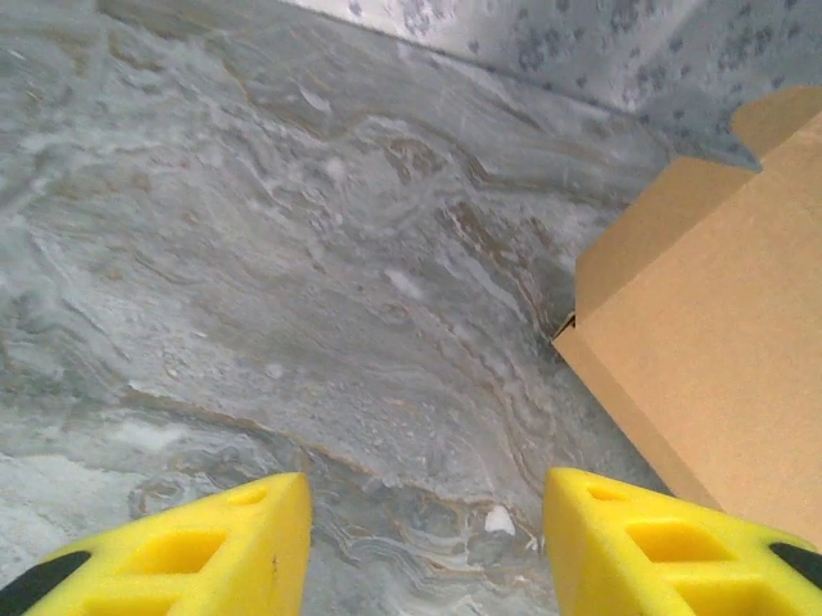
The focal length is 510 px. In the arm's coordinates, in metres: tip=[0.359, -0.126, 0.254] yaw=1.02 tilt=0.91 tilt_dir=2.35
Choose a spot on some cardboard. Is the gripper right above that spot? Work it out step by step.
Cardboard: pixel (691, 336)
Where the gripper would land: (307, 524)
Gap right in the image ~ 0.187 m
Gap up in the image ~ 0.094 m
Image right, in the arm's axes = (cos(yaw), sin(yaw)) = (cos(1.02), sin(1.02)) = (0.523, 0.852)
Image up, in the arm's axes = (-sin(yaw), cos(yaw)) = (-0.852, 0.523)
Move = gap right * image right + gap up * image up = 0.187 * (0.523, 0.852) + 0.094 * (-0.852, 0.523) = (0.018, 0.208) m
New position = tip + move = (0.359, -0.126) + (0.018, 0.208) = (0.377, 0.082) m
Distance to move = sqrt(0.018**2 + 0.208**2) = 0.209 m
Lined up (within 0.02 m)? 0.209 >= 0.02, so no
